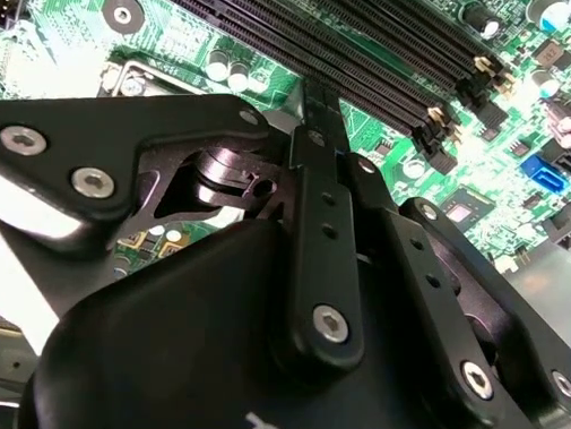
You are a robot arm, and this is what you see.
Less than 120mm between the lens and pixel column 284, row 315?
Yes.
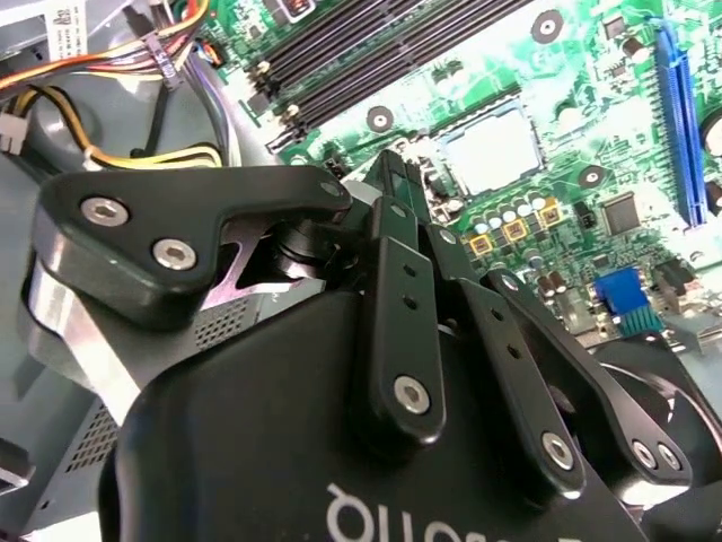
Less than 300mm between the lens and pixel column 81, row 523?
Yes.
